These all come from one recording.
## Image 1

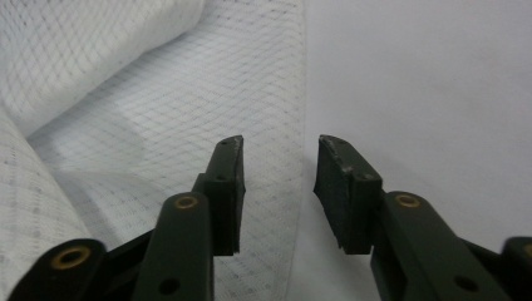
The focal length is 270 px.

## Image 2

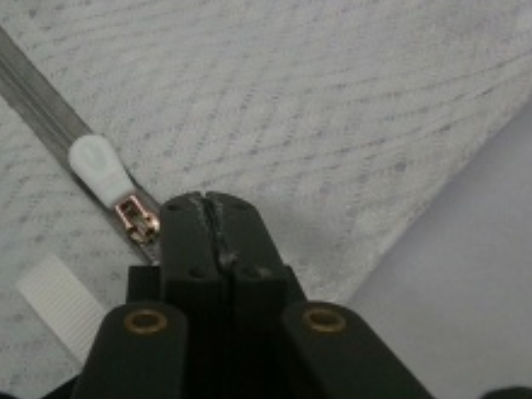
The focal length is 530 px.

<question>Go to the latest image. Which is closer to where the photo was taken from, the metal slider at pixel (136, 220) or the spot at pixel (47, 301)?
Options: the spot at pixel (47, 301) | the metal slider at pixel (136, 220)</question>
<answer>the spot at pixel (47, 301)</answer>
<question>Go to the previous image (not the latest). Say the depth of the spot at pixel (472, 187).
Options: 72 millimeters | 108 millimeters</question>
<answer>108 millimeters</answer>
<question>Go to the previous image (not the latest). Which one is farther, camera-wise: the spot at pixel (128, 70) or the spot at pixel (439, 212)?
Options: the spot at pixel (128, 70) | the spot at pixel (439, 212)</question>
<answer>the spot at pixel (128, 70)</answer>
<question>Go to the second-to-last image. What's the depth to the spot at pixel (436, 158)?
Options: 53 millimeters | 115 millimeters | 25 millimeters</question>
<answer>115 millimeters</answer>
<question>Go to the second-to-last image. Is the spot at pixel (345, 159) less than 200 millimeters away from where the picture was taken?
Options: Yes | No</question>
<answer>Yes</answer>
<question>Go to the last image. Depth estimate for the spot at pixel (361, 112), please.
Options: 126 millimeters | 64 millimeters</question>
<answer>126 millimeters</answer>
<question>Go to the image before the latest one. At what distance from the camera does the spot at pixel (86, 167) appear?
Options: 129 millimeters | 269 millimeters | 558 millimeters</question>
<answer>129 millimeters</answer>
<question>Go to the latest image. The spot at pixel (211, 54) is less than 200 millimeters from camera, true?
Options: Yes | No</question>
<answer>Yes</answer>
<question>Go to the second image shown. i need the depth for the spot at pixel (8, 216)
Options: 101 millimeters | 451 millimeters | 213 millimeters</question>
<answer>101 millimeters</answer>
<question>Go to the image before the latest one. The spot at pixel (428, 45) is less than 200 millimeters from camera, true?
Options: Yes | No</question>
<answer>Yes</answer>
